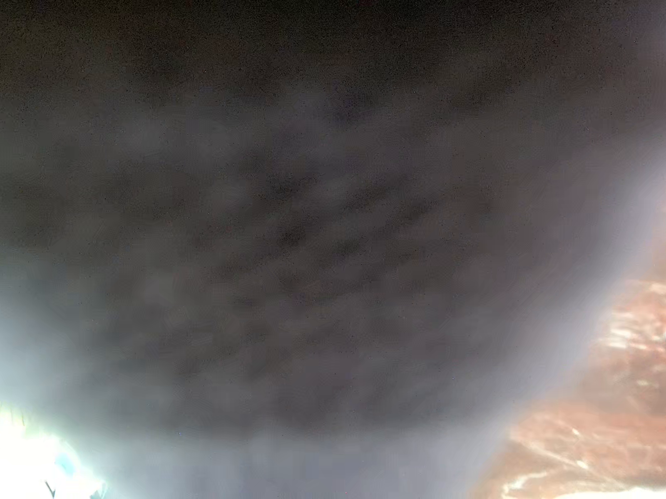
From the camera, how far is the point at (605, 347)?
84 millimeters.

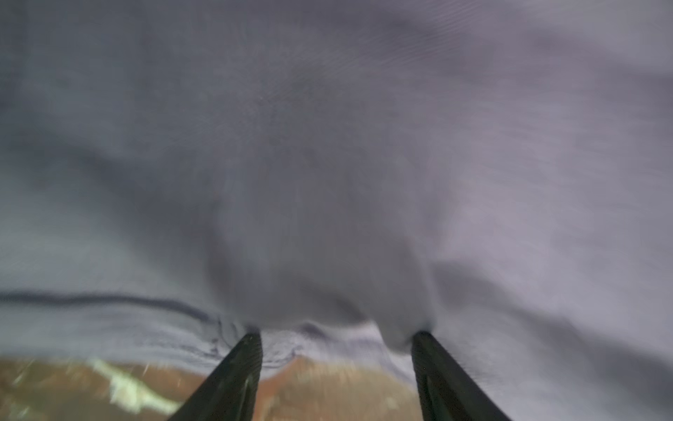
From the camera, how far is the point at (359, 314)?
117 millimeters.

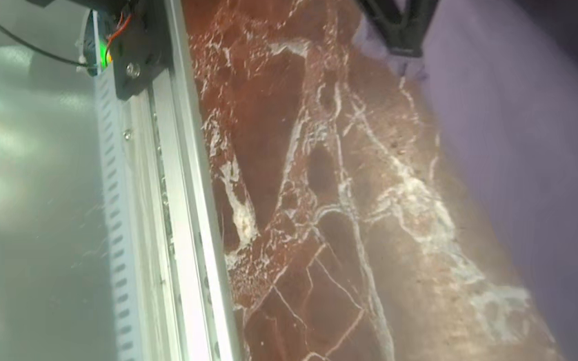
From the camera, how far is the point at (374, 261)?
225 millimeters.

